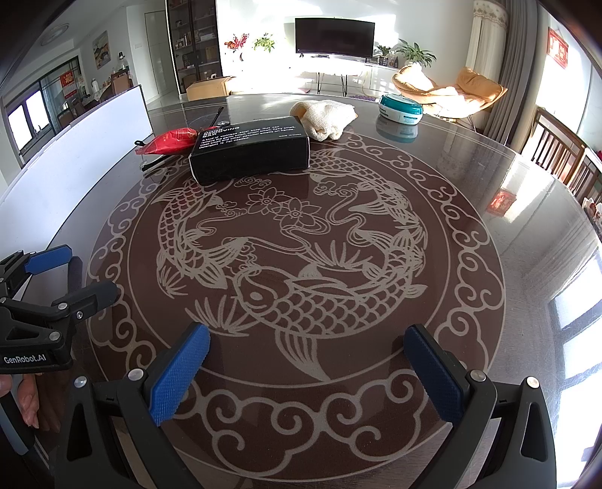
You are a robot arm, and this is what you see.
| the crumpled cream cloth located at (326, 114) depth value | 20 centimetres |
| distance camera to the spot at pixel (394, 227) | 16 centimetres |
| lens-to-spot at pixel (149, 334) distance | 11 centimetres |
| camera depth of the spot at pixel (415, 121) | 28 centimetres |
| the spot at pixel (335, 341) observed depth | 11 centimetres |
